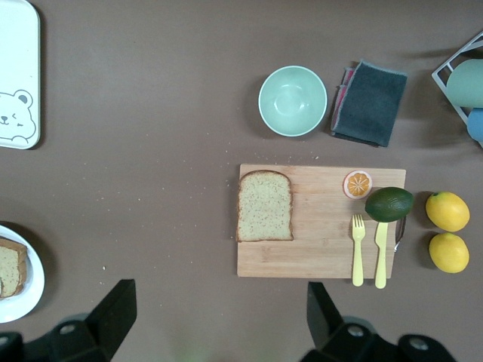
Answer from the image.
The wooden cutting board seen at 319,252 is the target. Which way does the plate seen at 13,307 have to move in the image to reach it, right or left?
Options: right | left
right
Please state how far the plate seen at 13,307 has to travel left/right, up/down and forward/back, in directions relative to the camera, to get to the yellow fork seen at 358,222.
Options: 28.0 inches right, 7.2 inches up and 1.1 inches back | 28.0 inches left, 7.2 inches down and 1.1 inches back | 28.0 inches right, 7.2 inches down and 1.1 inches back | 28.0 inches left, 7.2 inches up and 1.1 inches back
28.0 inches right, 7.2 inches up and 1.1 inches back
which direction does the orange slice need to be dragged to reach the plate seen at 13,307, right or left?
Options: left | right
left
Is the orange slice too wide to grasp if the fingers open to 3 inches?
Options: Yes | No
No
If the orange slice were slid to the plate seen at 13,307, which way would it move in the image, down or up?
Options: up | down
down
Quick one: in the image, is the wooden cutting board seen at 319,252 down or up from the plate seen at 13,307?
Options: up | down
up
